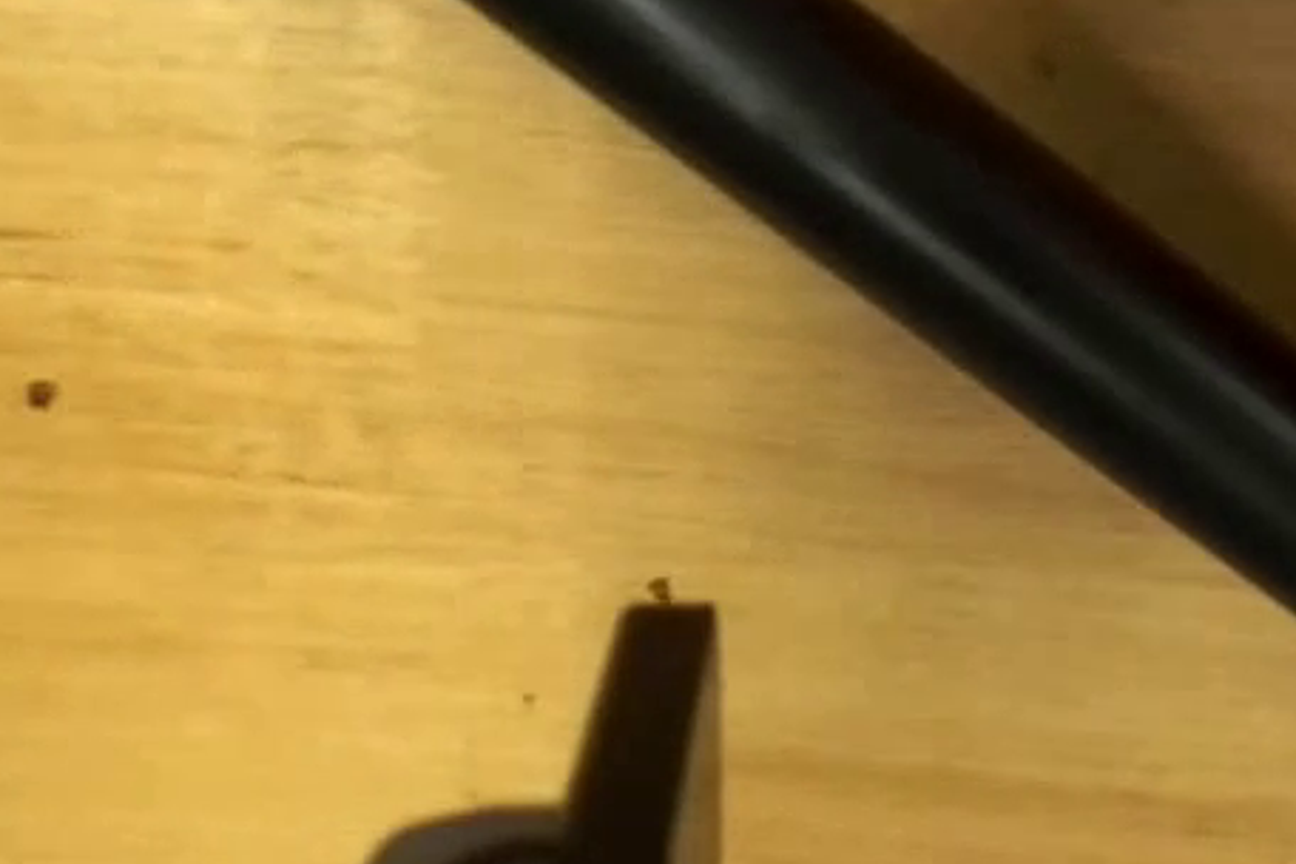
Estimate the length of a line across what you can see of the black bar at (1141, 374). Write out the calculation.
Real size ≈ 2.6 cm
Opposite edges: (1083, 453), (1210, 282)
Size in pixels = √((1210 − 1083)² + (453 − 282)²) = 213 px
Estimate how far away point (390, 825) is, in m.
0.33
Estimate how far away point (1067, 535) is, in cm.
30.4
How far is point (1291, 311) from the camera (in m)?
0.29
